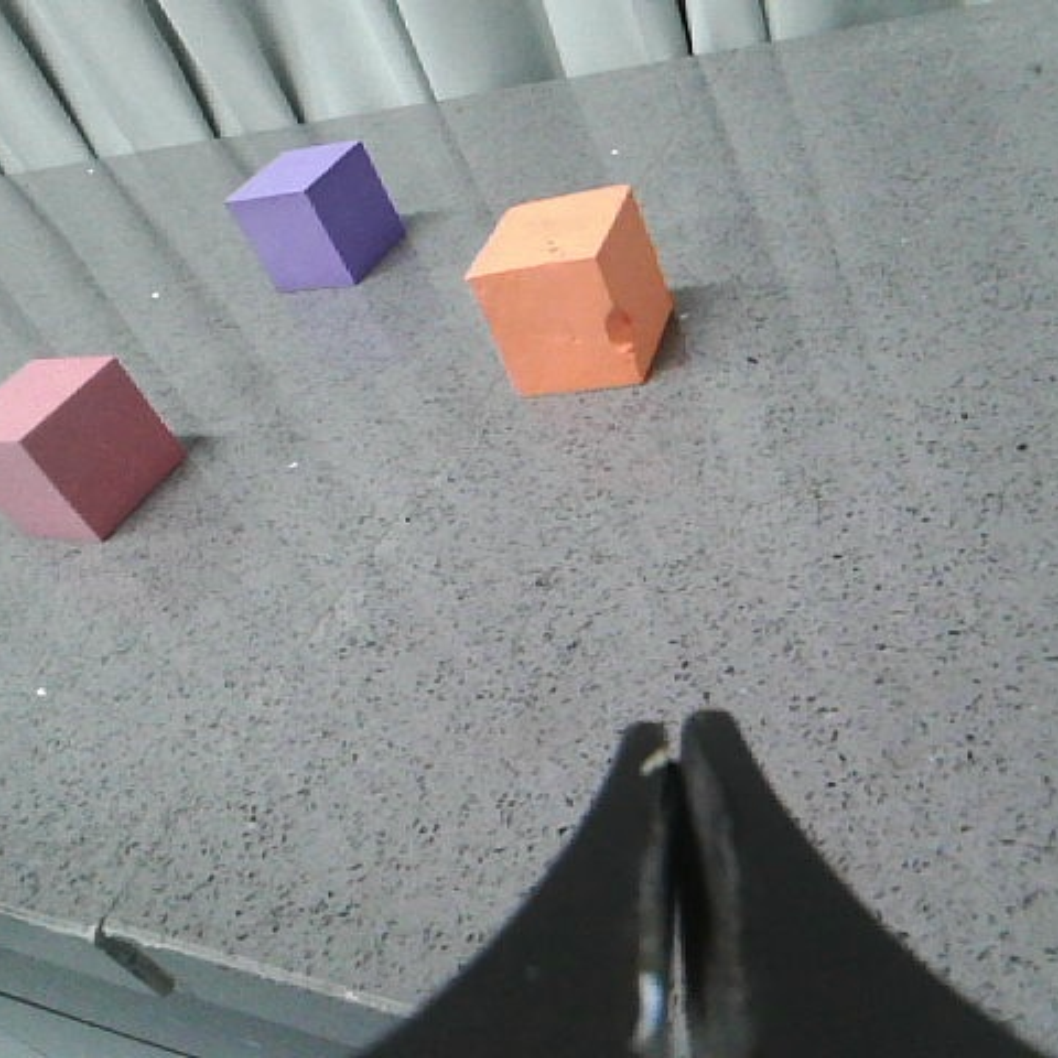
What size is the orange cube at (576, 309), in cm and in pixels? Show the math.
Physical size ≈ 8.5 cm
Endpoints: (537, 201), (604, 387)
Size in pixels = √((604 − 537)² + (387 − 201)²) = 198 px
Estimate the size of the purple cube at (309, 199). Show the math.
Physical size ≈ 8.5 cm
Endpoints: (283, 155), (358, 279)
Size in pixels = √((358 − 283)² + (279 − 155)²) = 145 px
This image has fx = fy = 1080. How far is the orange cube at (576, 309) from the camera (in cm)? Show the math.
Distance = focal length × physical size / size in pixels = 1080 × 8.5 / 198 = 46.4 cm
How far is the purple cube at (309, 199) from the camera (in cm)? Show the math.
Distance = focal length × physical size / size in pixels = 1080 × 8.5 / 145 = 63.3 cm
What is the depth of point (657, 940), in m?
0.076
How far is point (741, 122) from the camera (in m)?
0.634
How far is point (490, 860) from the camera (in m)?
0.298
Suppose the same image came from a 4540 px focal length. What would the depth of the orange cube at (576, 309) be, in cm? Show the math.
Distance = focal length × physical size / size in pixels = 4540 × 8.5 / 198 = 194.9 cm
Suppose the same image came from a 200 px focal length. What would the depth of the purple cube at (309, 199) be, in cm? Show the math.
Distance = focal length × physical size / size in pixels = 200 × 8.5 / 145 = 11.7 cm
